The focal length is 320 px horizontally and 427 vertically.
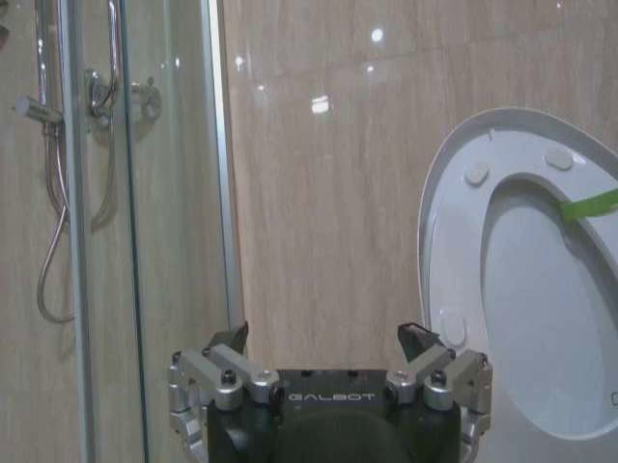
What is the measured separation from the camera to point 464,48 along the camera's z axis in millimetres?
833

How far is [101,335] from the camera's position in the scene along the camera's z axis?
42.1cm

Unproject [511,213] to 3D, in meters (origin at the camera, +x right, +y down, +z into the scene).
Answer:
(0.357, -0.026, 0.556)

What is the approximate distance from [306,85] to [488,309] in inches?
24.15

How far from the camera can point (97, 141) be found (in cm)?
44.4

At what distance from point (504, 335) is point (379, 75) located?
574 millimetres

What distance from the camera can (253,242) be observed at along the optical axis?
84.9 cm

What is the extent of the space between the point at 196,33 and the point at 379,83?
49.6 cm

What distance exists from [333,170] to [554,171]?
1.565 ft

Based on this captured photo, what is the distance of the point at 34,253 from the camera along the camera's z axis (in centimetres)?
88.0

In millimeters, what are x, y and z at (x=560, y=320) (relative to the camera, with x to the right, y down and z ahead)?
(412, 109, 513)

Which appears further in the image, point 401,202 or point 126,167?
point 401,202

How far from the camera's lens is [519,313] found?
526 millimetres

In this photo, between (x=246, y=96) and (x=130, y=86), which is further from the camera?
(x=246, y=96)

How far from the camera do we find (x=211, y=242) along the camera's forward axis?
2.585 ft

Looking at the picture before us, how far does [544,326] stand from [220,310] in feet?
2.247

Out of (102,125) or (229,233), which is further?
(229,233)

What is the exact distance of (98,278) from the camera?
16.52 inches

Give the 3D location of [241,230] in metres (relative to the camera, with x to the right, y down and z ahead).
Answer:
(-0.191, -0.006, 0.857)

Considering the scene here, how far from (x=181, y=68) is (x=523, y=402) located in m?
0.829

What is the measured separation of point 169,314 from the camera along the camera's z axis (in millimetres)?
589
